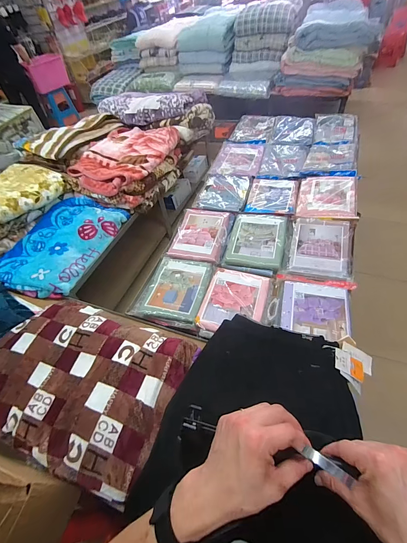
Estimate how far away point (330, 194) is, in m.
1.47
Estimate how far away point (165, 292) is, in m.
1.23
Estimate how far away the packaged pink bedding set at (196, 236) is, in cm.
145.5
